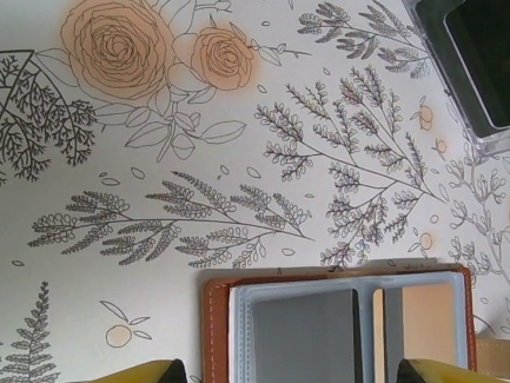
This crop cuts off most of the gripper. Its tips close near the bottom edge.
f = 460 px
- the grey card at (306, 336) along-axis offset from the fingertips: 8 cm.
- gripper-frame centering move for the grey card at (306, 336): Right 1 cm, then down 6 cm.
